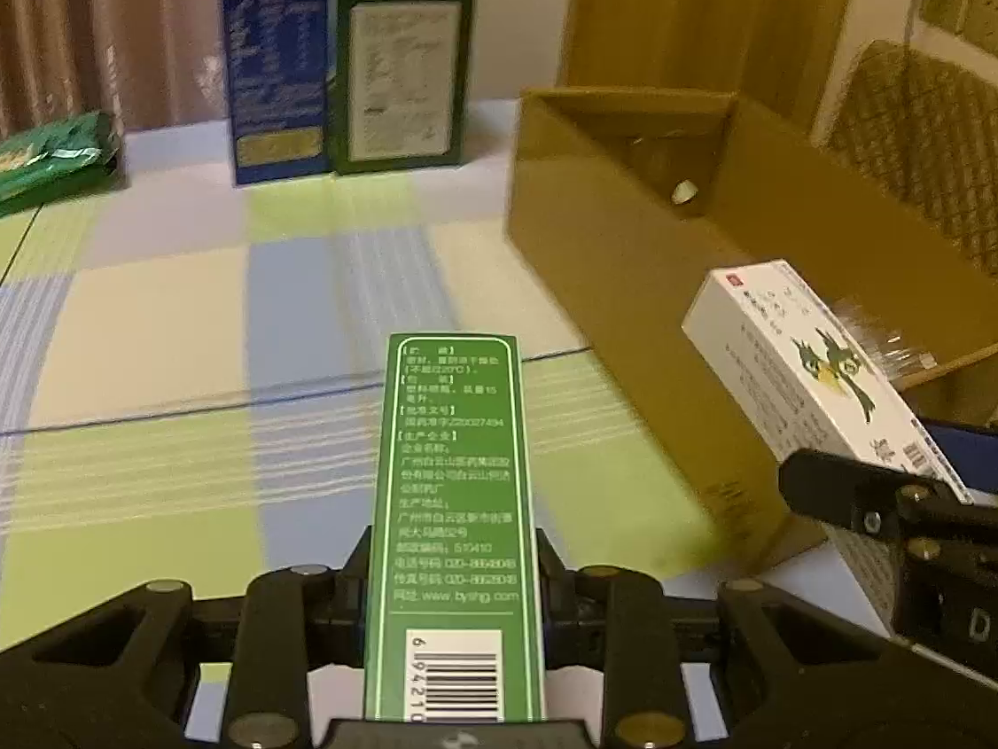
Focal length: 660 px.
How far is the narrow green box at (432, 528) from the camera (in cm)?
11.5
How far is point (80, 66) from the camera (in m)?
1.178
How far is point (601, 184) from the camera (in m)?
0.374
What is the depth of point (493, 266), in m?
0.505
